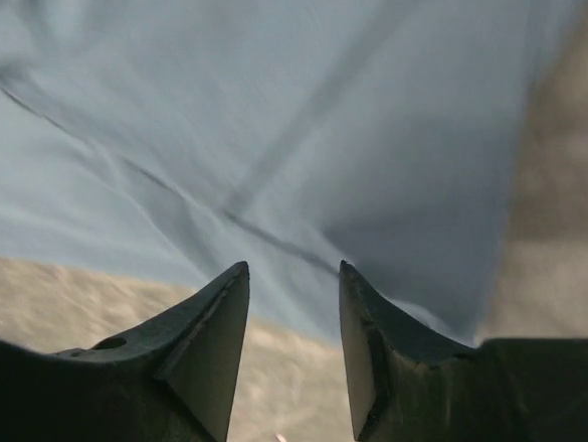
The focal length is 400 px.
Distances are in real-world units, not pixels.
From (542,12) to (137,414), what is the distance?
150 millimetres

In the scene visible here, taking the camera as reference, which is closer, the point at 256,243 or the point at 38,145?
the point at 256,243

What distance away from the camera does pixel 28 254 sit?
285 millimetres

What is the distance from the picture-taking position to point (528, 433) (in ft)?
0.09

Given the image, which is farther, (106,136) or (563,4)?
(106,136)

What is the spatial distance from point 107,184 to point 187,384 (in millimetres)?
178

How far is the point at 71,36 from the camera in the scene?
184 millimetres

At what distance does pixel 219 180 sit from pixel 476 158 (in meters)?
0.12

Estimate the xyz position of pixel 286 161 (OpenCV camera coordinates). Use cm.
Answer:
(-0.3, -2.6, 17.6)

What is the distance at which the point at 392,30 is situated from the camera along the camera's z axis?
0.449 ft

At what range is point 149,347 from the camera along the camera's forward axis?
0.07 m

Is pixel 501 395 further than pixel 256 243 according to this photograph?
No

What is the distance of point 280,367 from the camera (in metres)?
0.25

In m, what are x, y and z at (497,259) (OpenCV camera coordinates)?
(0.086, 0.016, 0.163)

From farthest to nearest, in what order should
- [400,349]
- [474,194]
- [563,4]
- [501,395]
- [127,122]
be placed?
[127,122] → [474,194] → [563,4] → [400,349] → [501,395]

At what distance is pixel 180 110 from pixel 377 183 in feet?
0.31

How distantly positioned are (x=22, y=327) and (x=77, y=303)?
96 millimetres

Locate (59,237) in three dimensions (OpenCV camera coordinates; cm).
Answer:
(-15.3, 1.1, 26.2)

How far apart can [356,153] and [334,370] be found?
13.4 centimetres

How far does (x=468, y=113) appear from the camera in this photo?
0.461ft

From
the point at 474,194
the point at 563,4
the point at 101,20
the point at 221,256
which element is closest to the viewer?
the point at 563,4

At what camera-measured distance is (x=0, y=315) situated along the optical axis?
13.65 inches

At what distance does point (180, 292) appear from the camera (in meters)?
0.25
